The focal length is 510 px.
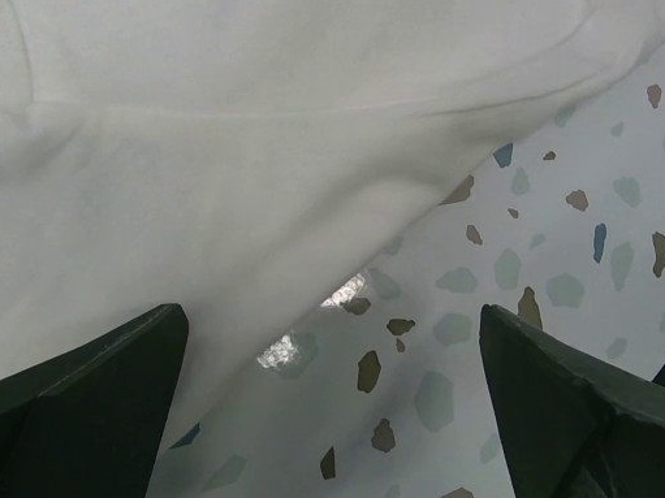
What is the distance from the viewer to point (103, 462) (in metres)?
0.103

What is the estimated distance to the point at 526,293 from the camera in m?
0.191

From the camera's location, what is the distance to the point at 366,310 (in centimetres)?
17.3

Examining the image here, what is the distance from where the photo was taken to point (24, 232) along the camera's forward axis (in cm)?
14.3

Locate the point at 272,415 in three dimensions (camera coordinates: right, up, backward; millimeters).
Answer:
(-19, -53, -163)

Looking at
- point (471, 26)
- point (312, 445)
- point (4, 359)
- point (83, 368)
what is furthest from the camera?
point (471, 26)

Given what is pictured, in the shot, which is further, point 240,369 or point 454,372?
point 454,372

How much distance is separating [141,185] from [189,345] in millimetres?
50

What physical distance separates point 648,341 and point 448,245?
0.341 ft

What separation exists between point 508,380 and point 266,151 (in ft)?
0.324

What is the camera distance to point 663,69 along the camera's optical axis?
8.54 inches

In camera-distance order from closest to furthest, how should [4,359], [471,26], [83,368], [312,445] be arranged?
1. [83,368]
2. [4,359]
3. [312,445]
4. [471,26]

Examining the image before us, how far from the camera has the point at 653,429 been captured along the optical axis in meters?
0.064

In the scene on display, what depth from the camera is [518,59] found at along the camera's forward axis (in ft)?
0.632

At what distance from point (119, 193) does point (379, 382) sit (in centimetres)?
10.3

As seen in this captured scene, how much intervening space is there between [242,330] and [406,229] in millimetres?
65

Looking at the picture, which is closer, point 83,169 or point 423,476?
point 83,169

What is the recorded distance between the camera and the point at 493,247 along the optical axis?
18.8 cm

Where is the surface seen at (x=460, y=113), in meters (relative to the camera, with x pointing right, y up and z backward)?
(0.046, 0.049, -0.181)

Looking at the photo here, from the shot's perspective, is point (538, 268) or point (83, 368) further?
point (538, 268)

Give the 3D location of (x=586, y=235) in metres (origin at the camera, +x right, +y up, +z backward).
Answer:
(0.104, 0.005, -0.201)

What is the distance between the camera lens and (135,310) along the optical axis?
0.151m

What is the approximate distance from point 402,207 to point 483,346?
2.26 inches
